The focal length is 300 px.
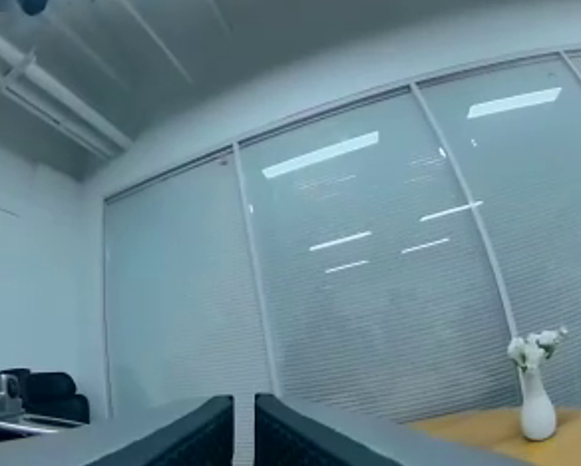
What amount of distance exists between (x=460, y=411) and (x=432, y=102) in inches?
60.65

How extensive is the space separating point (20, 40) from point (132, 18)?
2.817ft

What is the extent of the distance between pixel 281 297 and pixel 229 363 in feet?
1.410

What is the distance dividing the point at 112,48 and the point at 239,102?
1.261 m

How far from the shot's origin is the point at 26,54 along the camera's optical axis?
1082 millimetres

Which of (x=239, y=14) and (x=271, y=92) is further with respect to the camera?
(x=239, y=14)

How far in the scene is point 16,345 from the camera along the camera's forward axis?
3.813ft

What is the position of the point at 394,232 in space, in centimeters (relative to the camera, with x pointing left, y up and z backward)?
(-49.9, 0.7, -143.1)

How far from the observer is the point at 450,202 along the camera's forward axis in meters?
1.407

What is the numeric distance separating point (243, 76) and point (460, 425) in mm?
2227

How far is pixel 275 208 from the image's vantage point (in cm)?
161.0

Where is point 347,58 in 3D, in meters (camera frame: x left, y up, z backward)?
(-0.383, 1.098, -1.792)

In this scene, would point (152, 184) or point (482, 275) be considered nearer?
point (482, 275)

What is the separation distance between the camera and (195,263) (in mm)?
1613

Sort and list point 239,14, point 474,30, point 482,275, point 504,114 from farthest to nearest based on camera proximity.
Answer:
point 239,14, point 474,30, point 504,114, point 482,275

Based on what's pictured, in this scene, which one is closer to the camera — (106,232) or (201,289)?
(201,289)

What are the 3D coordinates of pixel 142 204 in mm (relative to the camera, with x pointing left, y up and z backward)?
(968, 200, -1819)

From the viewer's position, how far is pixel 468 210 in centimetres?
137.7

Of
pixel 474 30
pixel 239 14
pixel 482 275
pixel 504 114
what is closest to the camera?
pixel 482 275

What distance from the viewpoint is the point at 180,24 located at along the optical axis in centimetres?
199.0

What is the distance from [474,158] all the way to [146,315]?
197.5cm

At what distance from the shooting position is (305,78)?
1.810 meters

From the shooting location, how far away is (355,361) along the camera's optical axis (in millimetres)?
1298
